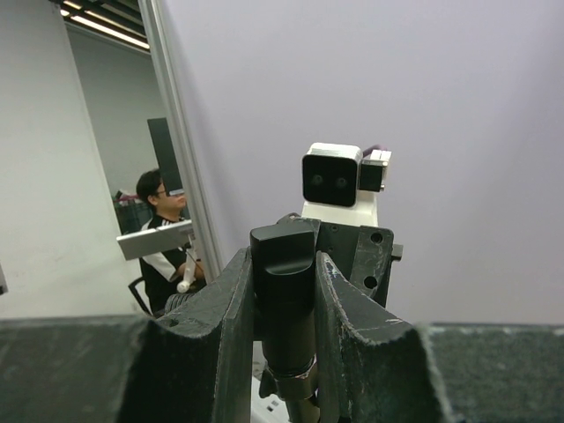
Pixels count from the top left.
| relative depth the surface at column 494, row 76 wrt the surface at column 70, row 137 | -208.7 centimeters. |
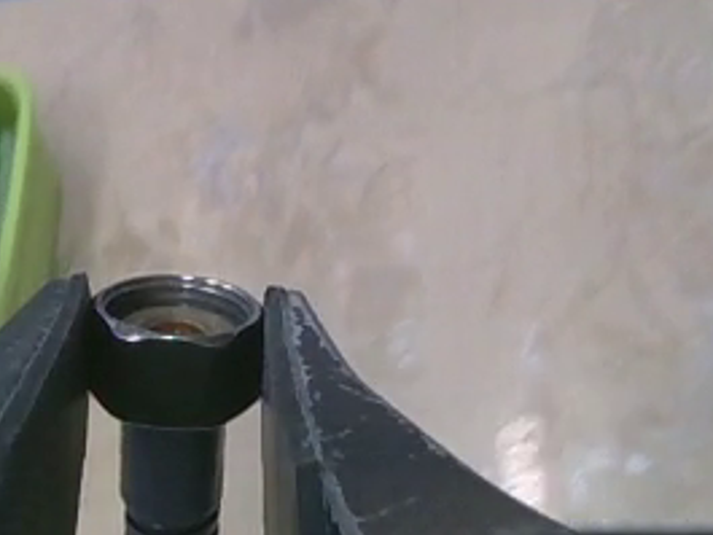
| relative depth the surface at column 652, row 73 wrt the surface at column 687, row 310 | 7.8 centimeters. |
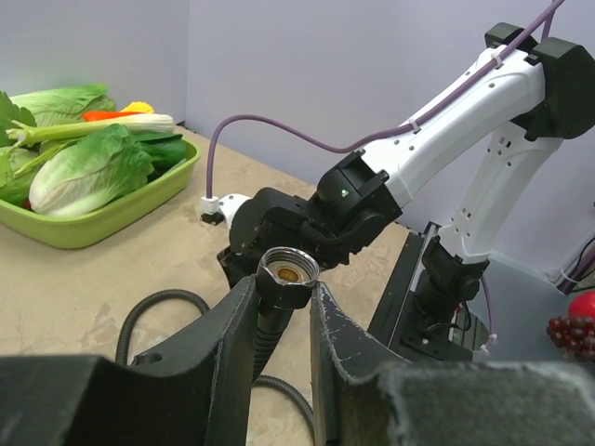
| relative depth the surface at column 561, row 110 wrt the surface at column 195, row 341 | 27.1 centimeters. |
